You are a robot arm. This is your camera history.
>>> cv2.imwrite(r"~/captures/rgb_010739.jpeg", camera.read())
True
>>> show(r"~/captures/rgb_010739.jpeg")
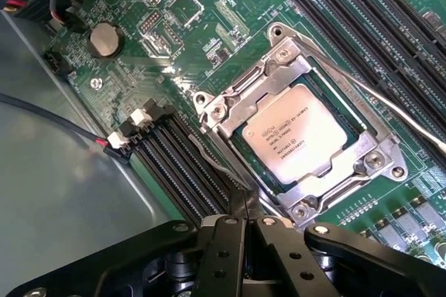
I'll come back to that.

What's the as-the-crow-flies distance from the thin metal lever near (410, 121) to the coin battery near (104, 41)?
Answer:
17.3 centimetres.
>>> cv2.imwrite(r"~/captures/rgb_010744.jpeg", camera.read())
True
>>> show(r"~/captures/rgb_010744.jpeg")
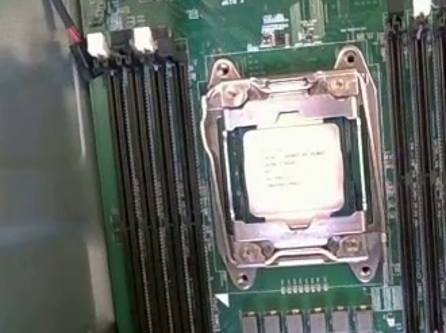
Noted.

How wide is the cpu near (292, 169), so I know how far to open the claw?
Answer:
4.2 centimetres.
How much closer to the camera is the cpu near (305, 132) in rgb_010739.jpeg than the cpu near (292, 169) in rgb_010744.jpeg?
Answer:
7.5 centimetres.
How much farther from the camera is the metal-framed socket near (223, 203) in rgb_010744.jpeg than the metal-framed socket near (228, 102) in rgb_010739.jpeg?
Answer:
7.1 centimetres.
